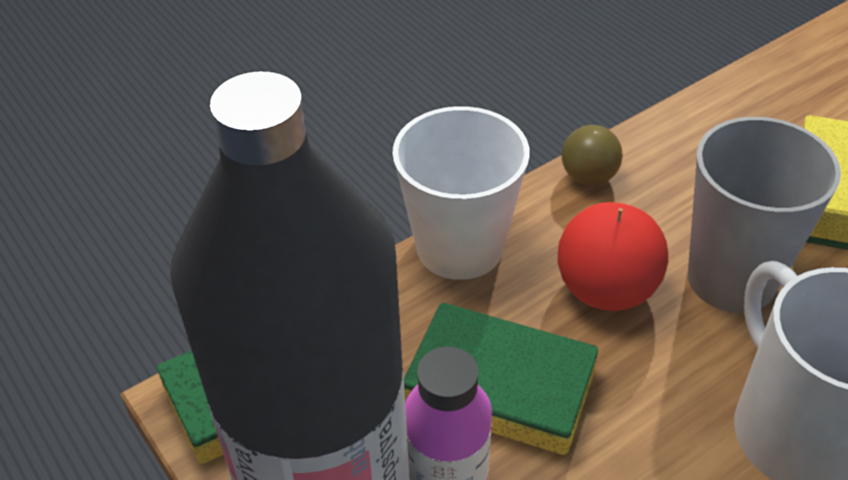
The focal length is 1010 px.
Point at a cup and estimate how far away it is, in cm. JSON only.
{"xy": [460, 168], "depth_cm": 70.4}
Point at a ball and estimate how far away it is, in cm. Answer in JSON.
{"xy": [592, 155], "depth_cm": 72.2}
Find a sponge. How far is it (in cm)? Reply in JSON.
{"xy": [517, 373], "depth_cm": 60.9}
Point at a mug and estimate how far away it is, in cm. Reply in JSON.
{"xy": [784, 389], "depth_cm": 53.7}
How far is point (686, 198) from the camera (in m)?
0.74
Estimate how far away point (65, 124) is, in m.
1.93
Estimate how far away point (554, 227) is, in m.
0.72
